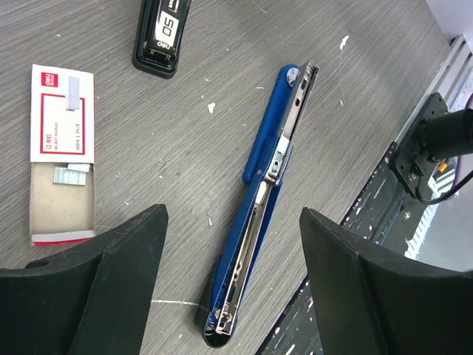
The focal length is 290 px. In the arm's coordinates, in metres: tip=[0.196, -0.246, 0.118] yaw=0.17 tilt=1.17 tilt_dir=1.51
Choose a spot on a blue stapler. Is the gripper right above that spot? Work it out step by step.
Blue stapler: at (263, 174)
Going straight down, the gripper lands at: (173, 223)
Offset right in the picture ≈ 0.071 m
Offset up in the picture ≈ 0.045 m
Picture right, in the arm's axes = (cos(yaw), sin(yaw)) = (cos(0.17), sin(0.17)) = (0.986, 0.169)
Picture up, in the arm's axes = (-sin(yaw), cos(yaw)) = (-0.169, 0.986)
Move = offset right × picture right + offset up × picture up = 0.071 × (0.986, 0.169) + 0.045 × (-0.169, 0.986) = (0.062, 0.056) m
Goal = tip + move = (0.196, -0.246) + (0.062, 0.056) = (0.258, -0.190) m
Distance to move = √(0.062² + 0.056²) = 0.084 m
Lined up (within 0.02 m)? 0.084 ≥ 0.02, so no
